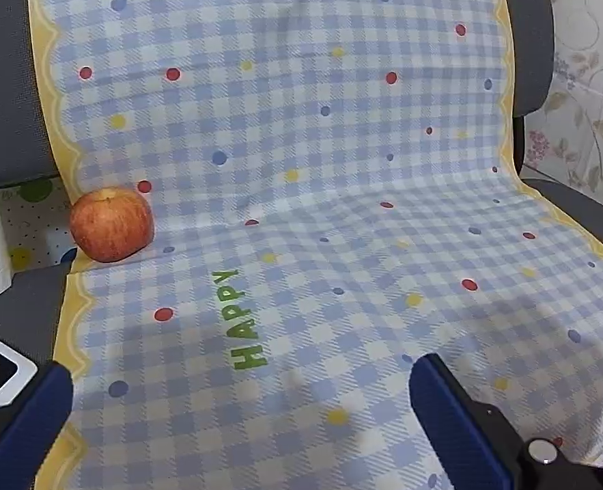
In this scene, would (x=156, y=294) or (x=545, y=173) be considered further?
(x=545, y=173)

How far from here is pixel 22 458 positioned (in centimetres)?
6.7

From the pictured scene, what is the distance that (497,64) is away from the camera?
1.611 ft

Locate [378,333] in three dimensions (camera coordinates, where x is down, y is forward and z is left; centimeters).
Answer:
(6.3, 29.6, -5.7)

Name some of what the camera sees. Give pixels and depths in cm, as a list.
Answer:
- blue checked cloth (310, 212): 46.6 cm
- red apple (110, 225): 35.5 cm

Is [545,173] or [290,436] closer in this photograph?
[290,436]

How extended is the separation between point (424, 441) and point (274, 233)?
0.815ft

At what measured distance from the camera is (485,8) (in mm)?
459

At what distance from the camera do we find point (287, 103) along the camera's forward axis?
425 millimetres

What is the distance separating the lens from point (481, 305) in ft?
1.08

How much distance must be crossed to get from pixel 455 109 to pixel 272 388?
421 mm

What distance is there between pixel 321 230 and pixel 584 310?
0.926 ft

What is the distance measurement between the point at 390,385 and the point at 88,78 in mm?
360

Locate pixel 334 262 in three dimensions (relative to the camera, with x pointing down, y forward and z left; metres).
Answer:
(0.016, 0.377, -0.030)

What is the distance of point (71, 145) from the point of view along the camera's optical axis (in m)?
0.36

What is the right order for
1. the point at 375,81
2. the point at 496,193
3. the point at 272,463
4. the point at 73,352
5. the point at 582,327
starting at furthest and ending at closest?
the point at 496,193, the point at 375,81, the point at 582,327, the point at 73,352, the point at 272,463

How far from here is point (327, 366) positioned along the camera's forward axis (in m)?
0.28

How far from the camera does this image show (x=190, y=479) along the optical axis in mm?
210
